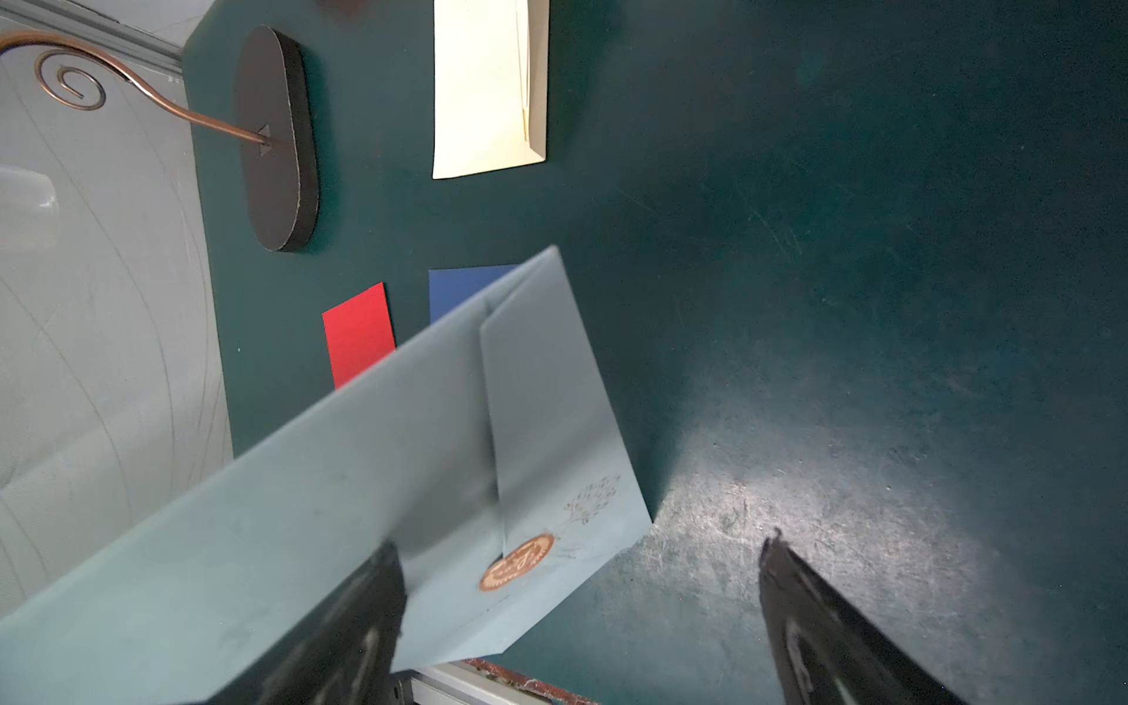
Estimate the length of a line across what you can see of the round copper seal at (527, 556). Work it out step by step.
Real size ≈ 3.3 cm
Endpoints: (480, 588), (554, 539)
Size in the image = √((554 - 480)² + (588 - 539)²) = 89 px
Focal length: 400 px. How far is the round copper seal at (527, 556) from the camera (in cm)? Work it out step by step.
Distance = focal length × real size / size in the image = 400 × 3.3 / 89 = 14.8 cm
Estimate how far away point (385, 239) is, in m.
0.36
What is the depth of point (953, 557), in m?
0.17
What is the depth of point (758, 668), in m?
0.22
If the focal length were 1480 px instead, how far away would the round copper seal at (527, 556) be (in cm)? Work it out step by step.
Distance = focal length × real size / size in the image = 1480 × 3.3 / 89 = 54.9 cm
